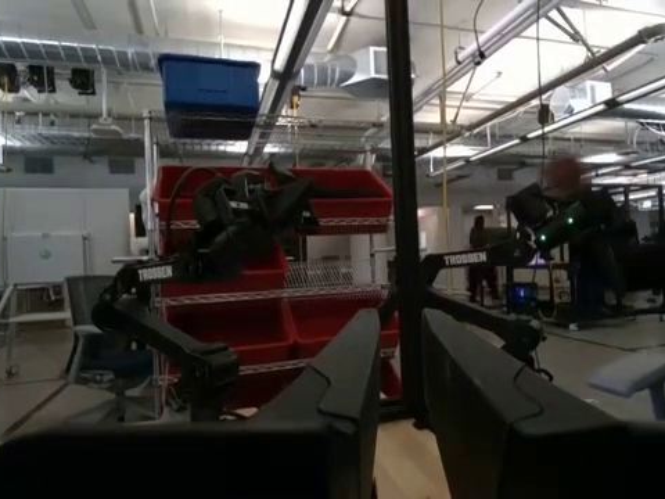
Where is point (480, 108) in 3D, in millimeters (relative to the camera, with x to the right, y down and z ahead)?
(1595, -1518, 4749)

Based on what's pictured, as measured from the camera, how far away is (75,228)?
444.7 cm

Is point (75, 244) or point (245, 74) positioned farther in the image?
point (75, 244)

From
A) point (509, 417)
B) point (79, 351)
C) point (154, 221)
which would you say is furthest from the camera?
point (79, 351)

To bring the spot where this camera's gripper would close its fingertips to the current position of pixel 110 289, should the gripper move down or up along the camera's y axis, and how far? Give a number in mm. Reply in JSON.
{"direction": "down", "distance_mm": 52}

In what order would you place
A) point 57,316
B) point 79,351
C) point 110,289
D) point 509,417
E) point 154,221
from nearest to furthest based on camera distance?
point 509,417, point 110,289, point 154,221, point 79,351, point 57,316

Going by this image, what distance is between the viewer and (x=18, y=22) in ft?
11.983

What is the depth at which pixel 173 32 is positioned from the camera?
380.1 centimetres

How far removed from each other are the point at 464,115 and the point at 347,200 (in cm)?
326.2

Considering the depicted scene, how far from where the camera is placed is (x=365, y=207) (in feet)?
7.217

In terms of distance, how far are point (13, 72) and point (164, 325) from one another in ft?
14.913

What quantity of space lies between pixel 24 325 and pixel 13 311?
0.182m

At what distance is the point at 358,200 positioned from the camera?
2.183 meters

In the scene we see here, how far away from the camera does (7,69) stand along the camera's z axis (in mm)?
4159

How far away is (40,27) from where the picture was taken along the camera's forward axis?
3682 mm

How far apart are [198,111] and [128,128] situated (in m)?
3.083

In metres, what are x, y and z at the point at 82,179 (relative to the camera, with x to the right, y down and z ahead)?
(-2.593, -0.727, 4.824)

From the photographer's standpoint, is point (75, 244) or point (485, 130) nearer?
point (75, 244)

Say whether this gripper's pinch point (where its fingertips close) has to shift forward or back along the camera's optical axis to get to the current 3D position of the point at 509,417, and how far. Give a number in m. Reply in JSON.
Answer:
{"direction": "back", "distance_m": 0.050}

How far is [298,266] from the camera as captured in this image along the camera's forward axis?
220.0 cm

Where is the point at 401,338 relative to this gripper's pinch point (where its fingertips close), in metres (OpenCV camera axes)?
(0.107, 0.141, 0.695)

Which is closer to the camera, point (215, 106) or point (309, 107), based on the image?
point (215, 106)

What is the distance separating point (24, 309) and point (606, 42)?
219.08 inches

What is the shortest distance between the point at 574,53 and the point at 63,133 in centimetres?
498.0

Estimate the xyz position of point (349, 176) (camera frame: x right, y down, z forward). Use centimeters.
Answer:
(9.2, -37.3, 230.9)

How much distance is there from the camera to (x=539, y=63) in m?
3.878

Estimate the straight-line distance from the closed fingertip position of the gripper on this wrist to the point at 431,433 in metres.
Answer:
0.695
